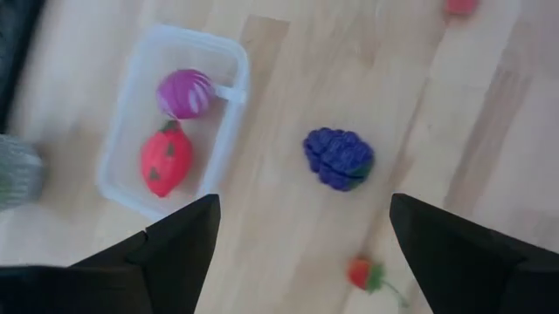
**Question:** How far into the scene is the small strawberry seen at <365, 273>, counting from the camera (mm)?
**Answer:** 234 mm

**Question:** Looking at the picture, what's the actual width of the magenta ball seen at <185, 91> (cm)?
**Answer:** 5.3 cm

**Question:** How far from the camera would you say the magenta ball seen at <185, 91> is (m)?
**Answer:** 0.258 m

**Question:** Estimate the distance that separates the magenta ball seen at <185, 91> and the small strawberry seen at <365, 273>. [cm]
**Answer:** 22.4 cm

